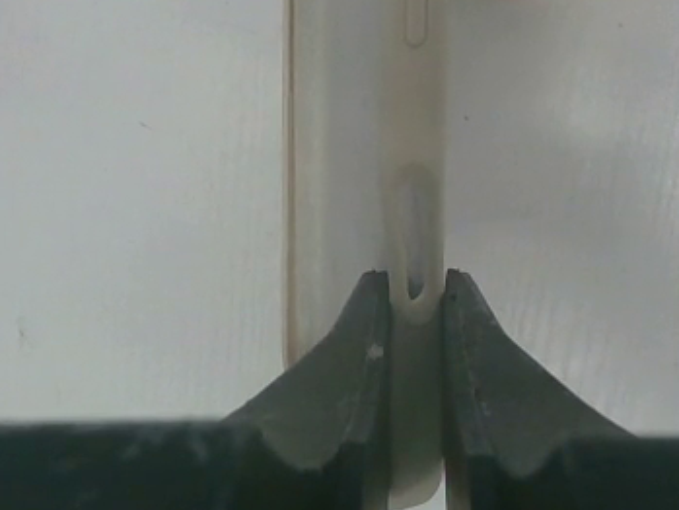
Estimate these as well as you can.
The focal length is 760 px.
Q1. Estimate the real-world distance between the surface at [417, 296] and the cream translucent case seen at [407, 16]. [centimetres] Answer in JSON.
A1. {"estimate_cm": 4.5}

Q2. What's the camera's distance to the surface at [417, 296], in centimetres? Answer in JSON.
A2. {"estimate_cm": 12.5}

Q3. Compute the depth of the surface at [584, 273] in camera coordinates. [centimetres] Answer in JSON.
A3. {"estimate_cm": 23.1}

